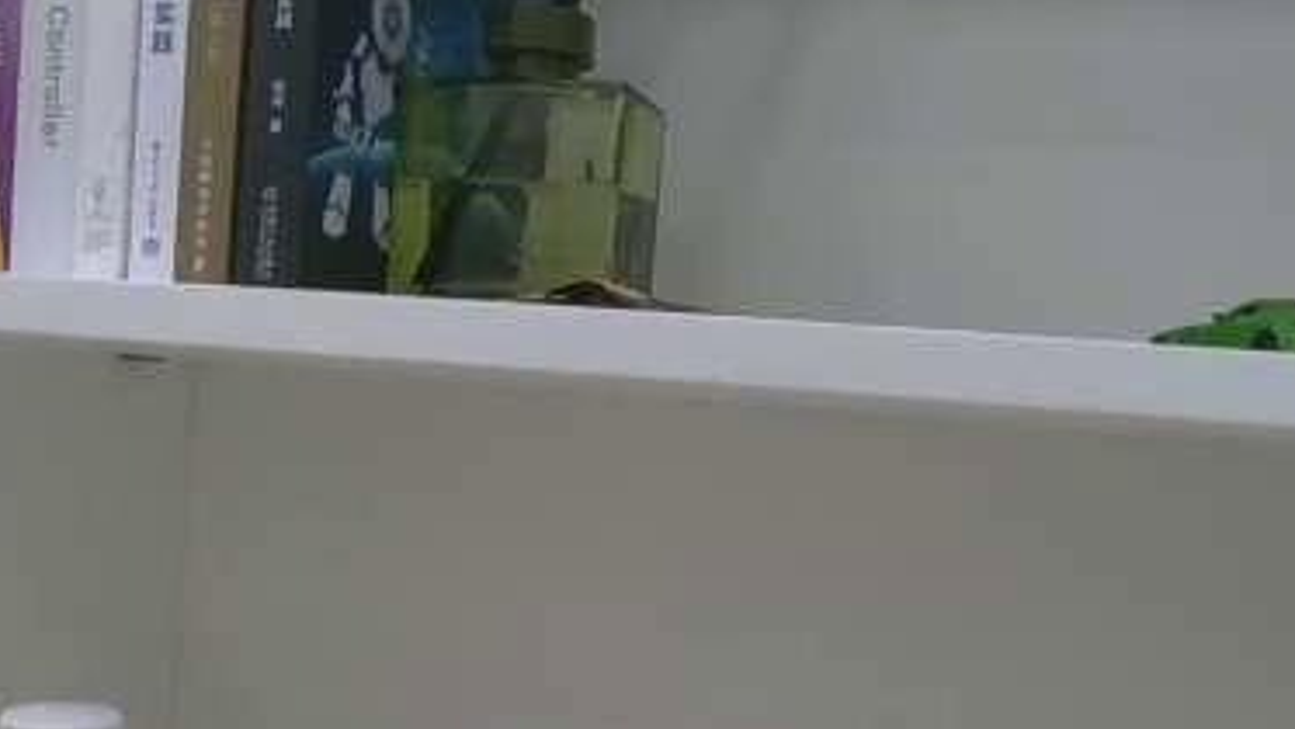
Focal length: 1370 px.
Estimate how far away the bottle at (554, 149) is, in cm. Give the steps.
Physical size ~ 9.5 cm
Edge pixels: (400, 145), (660, 153)
Apparent size = sqrt((660 - 400)**2 + (153 - 145)**2) = 260 px
Depth = focal length * physical size / apparent size = 1370 * 9.5 / 260 = 50.1 cm
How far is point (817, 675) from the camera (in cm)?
59.2
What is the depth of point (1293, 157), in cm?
53.9
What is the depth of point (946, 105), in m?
0.57
